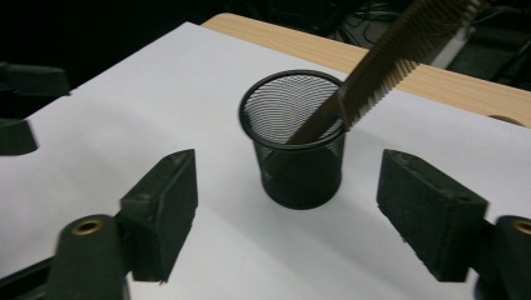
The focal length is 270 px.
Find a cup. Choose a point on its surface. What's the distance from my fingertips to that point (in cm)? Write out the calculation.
Where the fingertips would meet: pixel (286, 165), depth ≈ 11.2 cm
Cup: pixel (301, 178), depth ≈ 22.0 cm
Ahead = object depth − fingertip depth = 22.0 − 11.2 = 10.8 cm
Right of the fingertips ≈ 2.0 cm
Down from the fingertips ≈ 1.7 cm
Distance = √(ahead² + right² + down²) = √(10.8² + 2.0² + 1.7²) = 11.1 cm
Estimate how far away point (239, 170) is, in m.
0.299
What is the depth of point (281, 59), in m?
0.422
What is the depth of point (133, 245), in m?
0.065
